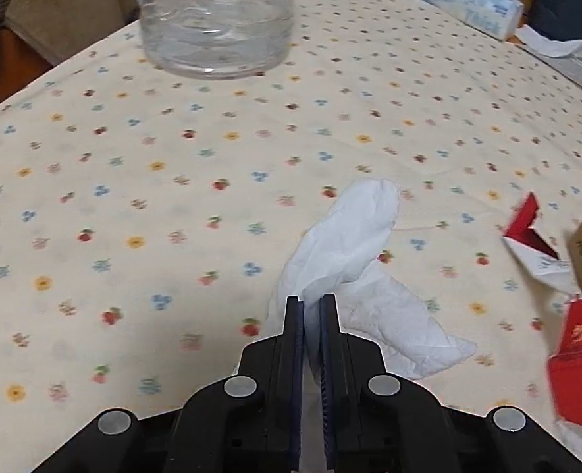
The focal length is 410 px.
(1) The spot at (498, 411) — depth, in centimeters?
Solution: 6.8 cm, roughly.
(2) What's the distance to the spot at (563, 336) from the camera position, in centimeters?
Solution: It's 15.7 cm away.
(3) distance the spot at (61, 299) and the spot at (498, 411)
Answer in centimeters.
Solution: Roughly 16.1 cm.
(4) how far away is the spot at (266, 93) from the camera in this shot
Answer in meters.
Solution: The spot at (266, 93) sits about 0.263 m away.
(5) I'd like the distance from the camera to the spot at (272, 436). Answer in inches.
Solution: Depth: 2.8 in.
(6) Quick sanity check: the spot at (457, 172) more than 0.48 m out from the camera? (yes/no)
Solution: no
